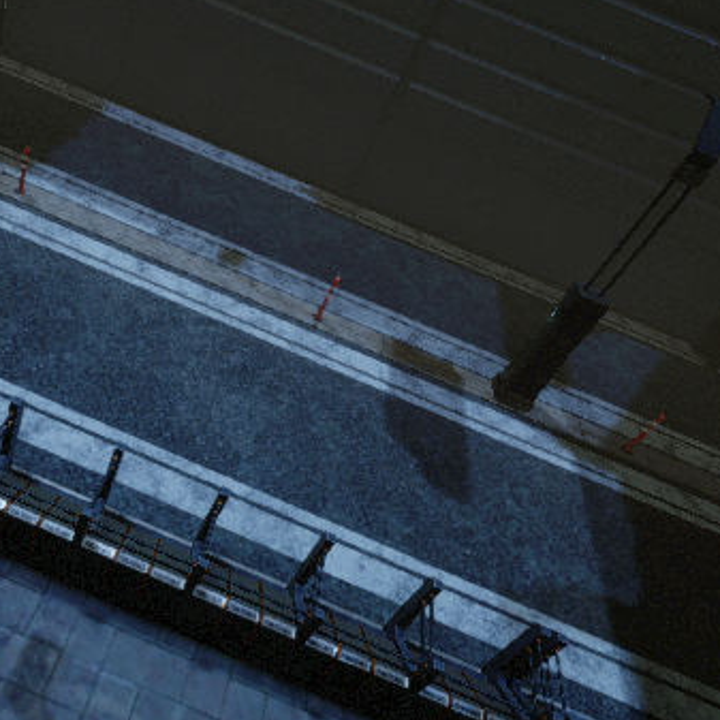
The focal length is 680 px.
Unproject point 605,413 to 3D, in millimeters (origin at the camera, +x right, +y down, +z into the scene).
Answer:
(4382, 849, 13912)

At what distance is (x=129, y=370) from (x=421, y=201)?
8.71 m

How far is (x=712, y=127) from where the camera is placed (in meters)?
9.80

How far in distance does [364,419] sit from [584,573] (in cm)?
358

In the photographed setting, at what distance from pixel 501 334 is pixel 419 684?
8180mm

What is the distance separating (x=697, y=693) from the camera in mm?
10244

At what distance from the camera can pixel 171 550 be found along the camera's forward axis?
762 cm

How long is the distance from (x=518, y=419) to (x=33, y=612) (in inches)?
331

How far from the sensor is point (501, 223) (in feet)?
52.4

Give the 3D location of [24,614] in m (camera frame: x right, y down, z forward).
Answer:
(-3.37, 2.53, 6.87)

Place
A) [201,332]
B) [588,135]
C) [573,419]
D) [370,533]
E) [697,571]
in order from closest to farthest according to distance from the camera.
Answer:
[370,533] → [201,332] → [697,571] → [573,419] → [588,135]

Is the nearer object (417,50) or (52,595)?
(52,595)

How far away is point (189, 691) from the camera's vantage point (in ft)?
23.6

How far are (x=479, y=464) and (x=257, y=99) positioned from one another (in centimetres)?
889

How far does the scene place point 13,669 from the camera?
21.4 feet

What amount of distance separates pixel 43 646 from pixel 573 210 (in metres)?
13.2

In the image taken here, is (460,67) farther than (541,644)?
Yes

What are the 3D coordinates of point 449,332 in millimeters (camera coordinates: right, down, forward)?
(1635, -606, 13651)

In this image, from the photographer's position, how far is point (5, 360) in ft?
28.4

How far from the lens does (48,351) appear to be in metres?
9.07

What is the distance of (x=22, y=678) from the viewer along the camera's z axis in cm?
652

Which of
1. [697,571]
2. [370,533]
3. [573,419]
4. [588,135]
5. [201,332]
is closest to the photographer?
[370,533]

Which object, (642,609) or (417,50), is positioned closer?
(642,609)
